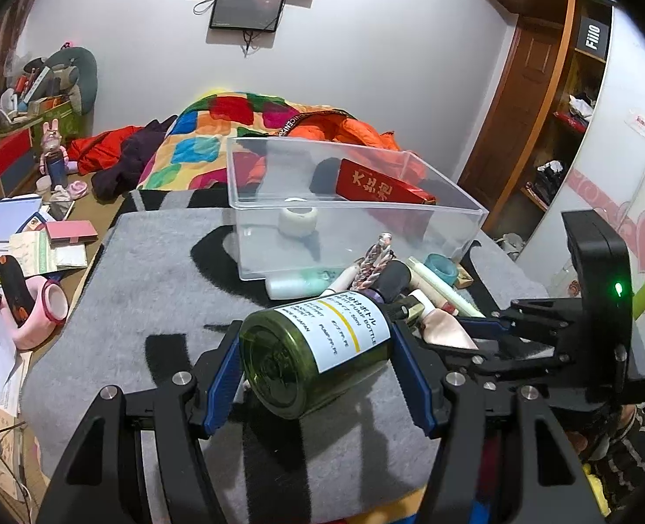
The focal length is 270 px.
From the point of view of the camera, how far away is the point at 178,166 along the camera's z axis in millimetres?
542

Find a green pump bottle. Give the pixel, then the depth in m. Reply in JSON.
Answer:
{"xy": [311, 351], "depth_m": 0.084}

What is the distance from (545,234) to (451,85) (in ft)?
4.795

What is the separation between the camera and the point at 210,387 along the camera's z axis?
0.073 m

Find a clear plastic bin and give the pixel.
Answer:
(355, 211)

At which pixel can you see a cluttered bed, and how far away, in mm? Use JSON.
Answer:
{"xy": [221, 124], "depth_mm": 695}

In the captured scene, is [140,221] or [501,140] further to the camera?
[501,140]

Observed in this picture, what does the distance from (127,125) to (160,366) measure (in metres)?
1.918

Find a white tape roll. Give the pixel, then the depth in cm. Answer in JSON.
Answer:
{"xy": [298, 220], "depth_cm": 18.8}

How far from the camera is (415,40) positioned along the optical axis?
53.23 inches

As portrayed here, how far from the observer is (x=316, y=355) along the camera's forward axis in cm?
8.4

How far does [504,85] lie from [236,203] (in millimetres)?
2615

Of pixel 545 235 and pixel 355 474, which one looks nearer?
pixel 355 474

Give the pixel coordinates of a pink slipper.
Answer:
[36, 307]

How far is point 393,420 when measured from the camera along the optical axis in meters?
0.142

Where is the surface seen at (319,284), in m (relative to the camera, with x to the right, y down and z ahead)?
(-0.002, 0.018, 0.211)

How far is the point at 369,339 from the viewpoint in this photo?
0.098 m

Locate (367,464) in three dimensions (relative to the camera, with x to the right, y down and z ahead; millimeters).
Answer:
(26, 114, 118)

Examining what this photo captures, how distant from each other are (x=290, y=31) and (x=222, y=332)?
1795 mm

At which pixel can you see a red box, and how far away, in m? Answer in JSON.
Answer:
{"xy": [381, 185], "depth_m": 0.313}

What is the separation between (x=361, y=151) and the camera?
336mm

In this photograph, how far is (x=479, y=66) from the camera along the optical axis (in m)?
1.548

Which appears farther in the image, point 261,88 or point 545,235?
point 261,88
